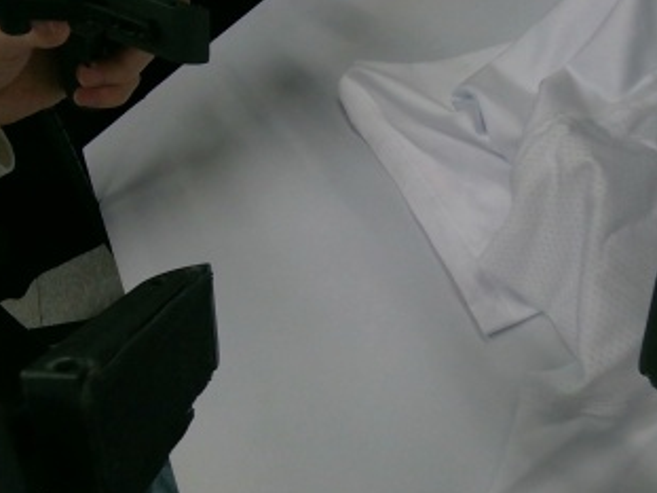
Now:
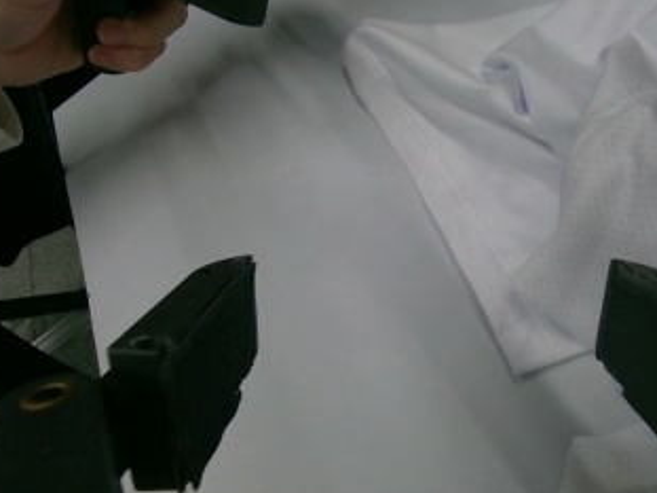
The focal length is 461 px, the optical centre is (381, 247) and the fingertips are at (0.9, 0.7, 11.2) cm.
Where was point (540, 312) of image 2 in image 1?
[501, 285]
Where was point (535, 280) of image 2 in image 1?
[495, 260]
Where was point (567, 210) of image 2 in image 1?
[513, 204]
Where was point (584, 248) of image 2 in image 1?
[527, 232]
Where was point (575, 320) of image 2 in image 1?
[527, 289]
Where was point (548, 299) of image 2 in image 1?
[506, 274]
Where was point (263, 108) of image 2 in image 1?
[272, 138]
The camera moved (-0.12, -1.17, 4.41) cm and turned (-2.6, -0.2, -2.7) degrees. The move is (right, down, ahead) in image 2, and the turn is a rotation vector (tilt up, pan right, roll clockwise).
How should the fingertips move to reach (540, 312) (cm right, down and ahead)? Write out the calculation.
Same point in image 1: (501, 285)
Lens distortion: small
Without the rotation = (501, 285) rotated by (2.6, 0.2, 2.7) degrees = (501, 270)
Shift in y = 270 − 312 = -42 px
Pixels from centre = 270 − 247 = 23 px
Depth = (focal length × move down − pixels from centre × move ahead) ÷ shift = (461 × (-1.17) − 23 × 4.41) ÷ (-42) = (-539.37 − 101.43) ÷ (-42) = -640.8 ÷ (-42) = 15.3 cm
Right of the camera = (x − centre x) × depth ÷ focal length = (540 − 381) × 15.3 ÷ 461 = 5.3 cm
Down from the camera = (y − centre y) × depth ÷ focal length = (312 − 247) × 15.3 ÷ 461 = 2.2 cm
Offset = (right, down, depth) − fingertips = (5.3, 2.2, 15.3) − (0.9, 0.7, 11.2) = (4.4, 1.5, 4.1) cm
Would closing now pinch that exact spot? no
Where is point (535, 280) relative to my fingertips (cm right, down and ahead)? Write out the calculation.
Same point in image 1: (495, 260)
Lens distortion: small
Without the rotation = (495, 260) rotated by (2.6, 0.2, 2.7) degrees = (496, 244)
Shift in x = 496 − 535 = -39 px
Pixels from centre = 496 − 381 = 115 px
Depth = (focal length × move right − pixels from centre × move ahead) ÷ shift = (461 × (-0.12) − 115 × 4.41) ÷ (-39) = (-55.32 − 507.15) ÷ (-39) = -562.47 ÷ (-39) = 14.4 cm
Right of the camera = (x − centre x) × depth ÷ focal length = (535 − 381) × 14.4 ÷ 461 = 4.8 cm
Down from the camera = (y − centre y) × depth ÷ focal length = (280 − 247) × 14.4 ÷ 461 = 1.0 cm
Offset = (right, down, depth) − fingertips = (4.8, 1.0, 14.4) − (0.9, 0.7, 11.2) = (3.9, 0.3, 3.2) cm
Would closing now pinch that exact spot? no
